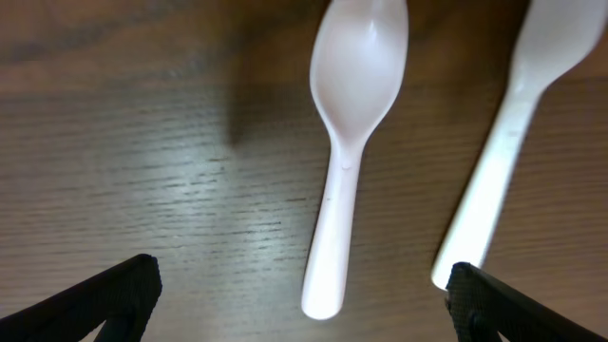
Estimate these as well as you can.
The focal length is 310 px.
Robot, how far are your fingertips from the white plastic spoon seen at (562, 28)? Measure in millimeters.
Approximately 124mm

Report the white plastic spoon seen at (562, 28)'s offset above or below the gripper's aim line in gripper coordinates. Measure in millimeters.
72mm up

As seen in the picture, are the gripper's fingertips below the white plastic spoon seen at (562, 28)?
Yes

